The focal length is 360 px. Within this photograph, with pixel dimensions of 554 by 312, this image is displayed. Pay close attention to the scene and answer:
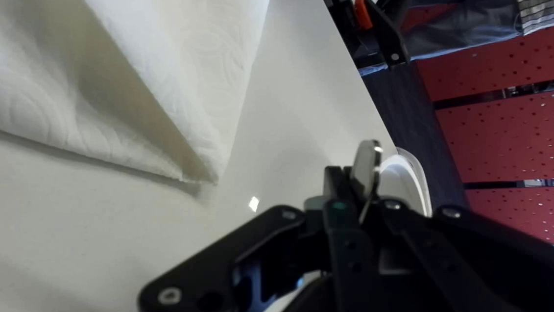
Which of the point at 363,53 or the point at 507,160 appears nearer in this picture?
the point at 363,53

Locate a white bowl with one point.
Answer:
[421, 180]

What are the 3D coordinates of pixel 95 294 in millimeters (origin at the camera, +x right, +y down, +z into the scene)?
(-82, 62, 164)

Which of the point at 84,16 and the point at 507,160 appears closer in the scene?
the point at 84,16

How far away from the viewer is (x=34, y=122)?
0.142 meters

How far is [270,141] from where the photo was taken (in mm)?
274

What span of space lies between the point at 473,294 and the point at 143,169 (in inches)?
6.07

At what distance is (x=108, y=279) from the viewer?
0.169 m

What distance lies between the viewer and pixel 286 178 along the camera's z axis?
0.933 ft

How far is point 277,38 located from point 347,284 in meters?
0.245

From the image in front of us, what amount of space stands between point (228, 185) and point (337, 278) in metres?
0.158

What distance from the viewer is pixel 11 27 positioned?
0.131 meters

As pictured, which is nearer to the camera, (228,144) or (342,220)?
(342,220)

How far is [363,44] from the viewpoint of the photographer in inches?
18.88

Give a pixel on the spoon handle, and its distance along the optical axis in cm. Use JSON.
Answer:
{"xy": [366, 168], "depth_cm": 14.3}

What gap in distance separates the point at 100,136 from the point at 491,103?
4.122 m

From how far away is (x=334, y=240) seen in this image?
9.9cm

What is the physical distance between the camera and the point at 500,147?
3.916 metres

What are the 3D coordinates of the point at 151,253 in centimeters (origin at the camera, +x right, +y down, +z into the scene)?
(-6.5, 5.0, 18.7)
